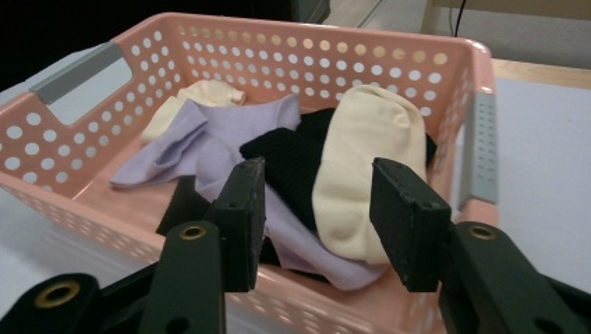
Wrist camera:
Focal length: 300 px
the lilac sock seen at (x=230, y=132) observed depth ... 10.7 in
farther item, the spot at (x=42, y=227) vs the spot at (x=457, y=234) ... the spot at (x=42, y=227)
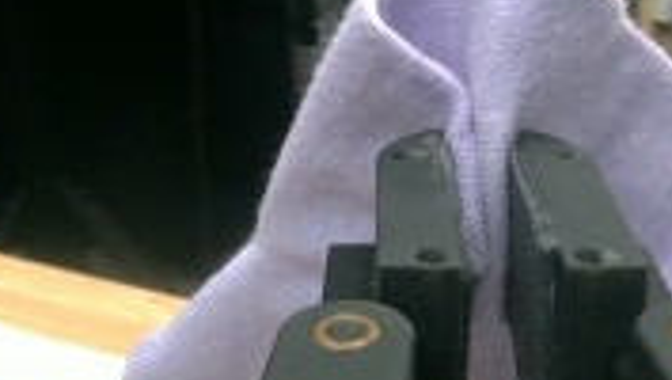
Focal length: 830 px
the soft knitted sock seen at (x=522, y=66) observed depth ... 4.1 in
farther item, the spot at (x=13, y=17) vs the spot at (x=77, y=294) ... the spot at (x=13, y=17)
